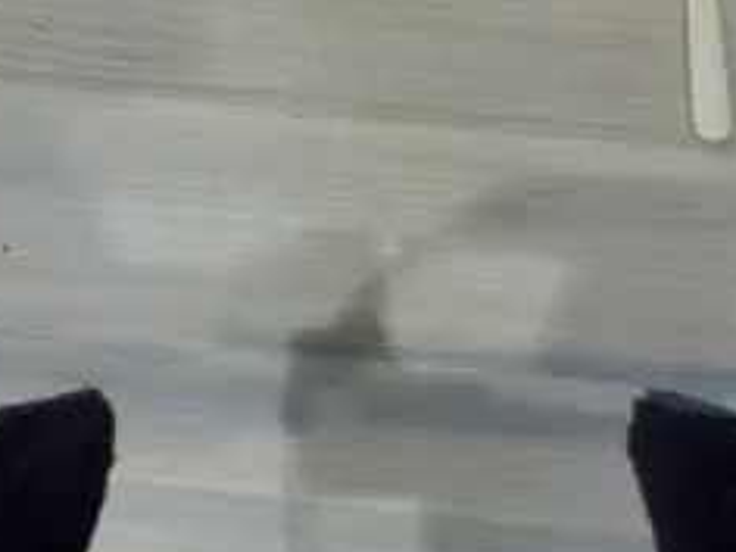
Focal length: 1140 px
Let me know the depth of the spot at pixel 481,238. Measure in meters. 0.425 metres
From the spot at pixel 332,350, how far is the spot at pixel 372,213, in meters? 0.054 metres
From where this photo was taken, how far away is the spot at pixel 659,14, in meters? 0.420 metres
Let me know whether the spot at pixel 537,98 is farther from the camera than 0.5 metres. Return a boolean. false
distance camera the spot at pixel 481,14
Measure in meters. 0.422 metres
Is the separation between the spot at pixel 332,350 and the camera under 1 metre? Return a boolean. true
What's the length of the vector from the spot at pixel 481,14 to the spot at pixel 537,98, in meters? 0.037 metres
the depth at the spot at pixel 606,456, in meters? 0.426 metres
